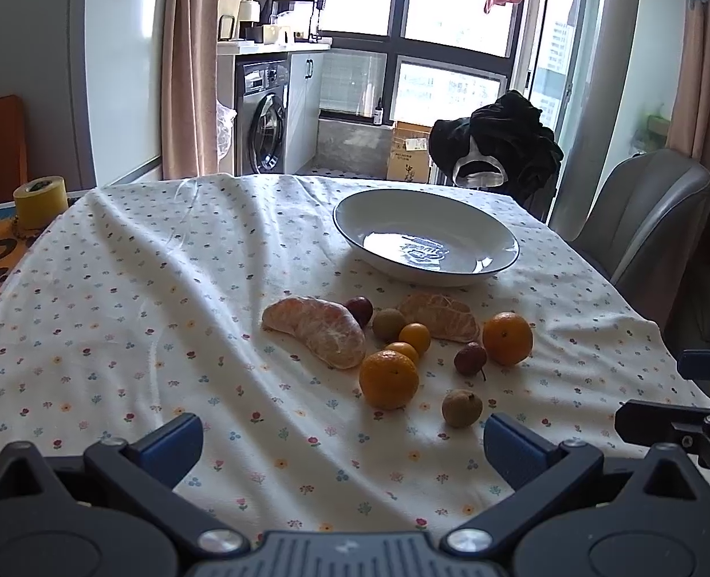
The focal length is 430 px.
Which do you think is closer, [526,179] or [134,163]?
[134,163]

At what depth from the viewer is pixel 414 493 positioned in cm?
23.4

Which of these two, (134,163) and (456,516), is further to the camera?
(134,163)

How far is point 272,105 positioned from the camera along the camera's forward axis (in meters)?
1.938

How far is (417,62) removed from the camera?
8.578ft

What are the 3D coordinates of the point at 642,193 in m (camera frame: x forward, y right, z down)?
(1.076, 0.887, -0.307)

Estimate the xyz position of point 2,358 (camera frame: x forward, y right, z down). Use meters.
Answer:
(0.262, -0.294, 0.053)

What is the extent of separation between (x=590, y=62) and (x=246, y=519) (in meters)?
1.593

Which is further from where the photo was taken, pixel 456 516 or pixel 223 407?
pixel 223 407

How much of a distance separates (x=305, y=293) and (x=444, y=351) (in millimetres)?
137

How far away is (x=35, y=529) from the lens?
1.77 inches

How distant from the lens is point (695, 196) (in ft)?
2.672

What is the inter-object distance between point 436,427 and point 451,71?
2.918 meters

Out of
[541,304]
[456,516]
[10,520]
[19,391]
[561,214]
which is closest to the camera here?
[10,520]

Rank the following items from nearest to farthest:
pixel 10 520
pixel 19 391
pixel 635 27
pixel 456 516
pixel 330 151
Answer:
pixel 10 520 < pixel 456 516 < pixel 19 391 < pixel 635 27 < pixel 330 151

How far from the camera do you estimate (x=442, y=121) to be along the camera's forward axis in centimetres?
135.2

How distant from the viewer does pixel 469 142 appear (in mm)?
1317

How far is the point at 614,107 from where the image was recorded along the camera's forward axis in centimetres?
113.1

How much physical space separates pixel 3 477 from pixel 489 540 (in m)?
0.093

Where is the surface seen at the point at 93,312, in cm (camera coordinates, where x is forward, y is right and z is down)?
(32.8, -23.3, 1.8)

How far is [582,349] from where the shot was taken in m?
0.371

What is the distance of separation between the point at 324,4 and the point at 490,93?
4.224 feet

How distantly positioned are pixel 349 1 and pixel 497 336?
2.974 meters
